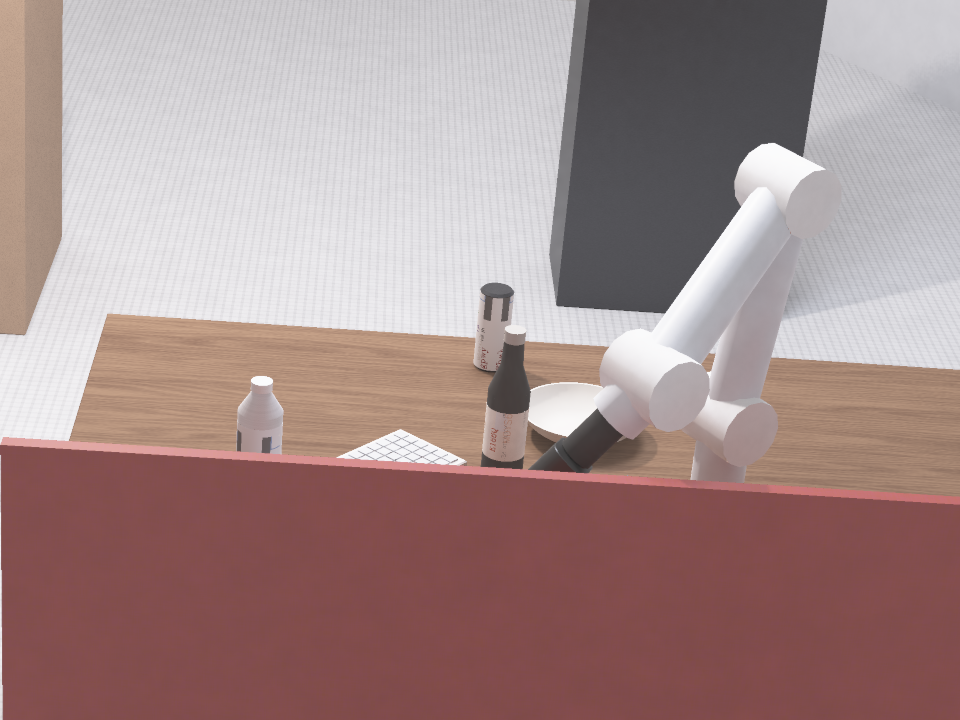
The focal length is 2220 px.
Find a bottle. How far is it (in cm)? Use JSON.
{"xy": [260, 419], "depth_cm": 304.0}
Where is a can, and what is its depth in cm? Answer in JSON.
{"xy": [492, 325], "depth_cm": 343.9}
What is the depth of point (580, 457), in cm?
275.7
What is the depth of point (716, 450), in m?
2.939
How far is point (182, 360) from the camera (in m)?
3.424
